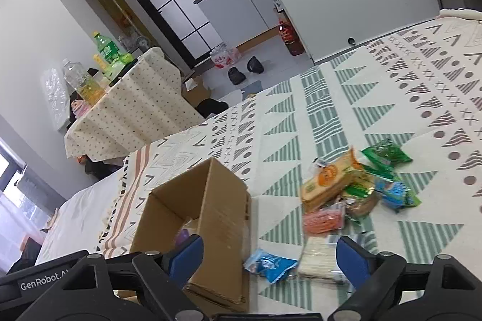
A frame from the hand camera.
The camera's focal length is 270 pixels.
With the open cardboard box at (222, 211) as the goal, is the required motion of the white pack at (319, 258) to the left or to the right in the image? Return JSON.
Answer: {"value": "left"}
Ignoring left and right, is the blue packet up or down from the orange cracker pack at (328, 182) in the picture? Return JSON.
Answer: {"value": "down"}
Which direction in the image, down or up, should the white pack at (319, 258) be moved toward the dotted cloth at (132, 107)? Return JSON.
Answer: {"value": "up"}
To end up at the orange cracker pack at (328, 182), should the dotted cloth at (132, 107) be nudged left or right? Return JSON.
Answer: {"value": "right"}
Quick one: in the image, is the blue packet right of the dotted cloth at (132, 107) or left of it? Return JSON.
Answer: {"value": "right"}
